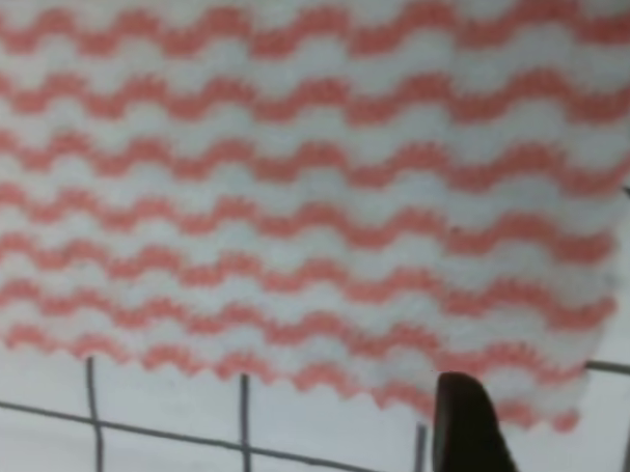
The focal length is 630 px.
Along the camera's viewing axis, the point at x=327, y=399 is 171 mm out.
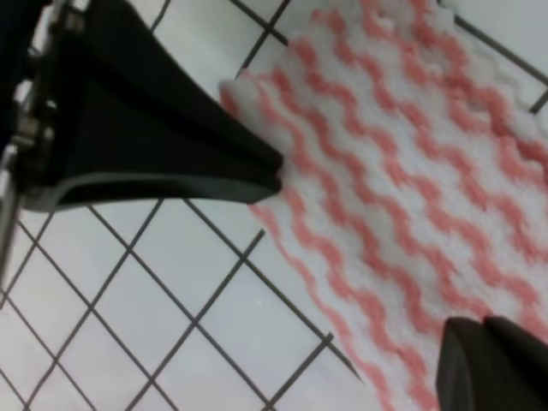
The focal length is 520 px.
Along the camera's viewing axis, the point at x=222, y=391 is 225 mm out.
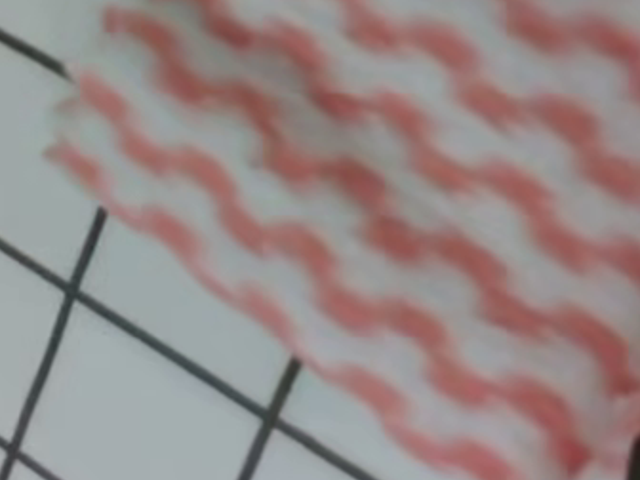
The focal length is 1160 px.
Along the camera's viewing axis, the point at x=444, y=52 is 177 mm out.
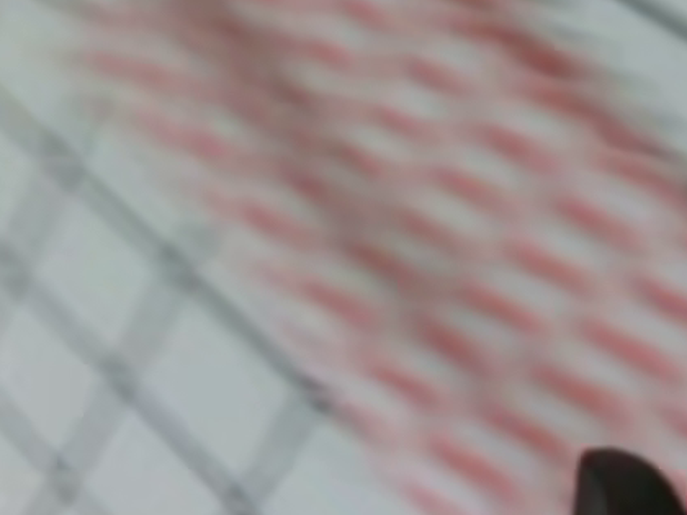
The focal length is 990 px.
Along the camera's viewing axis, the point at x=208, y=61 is 234 mm out.
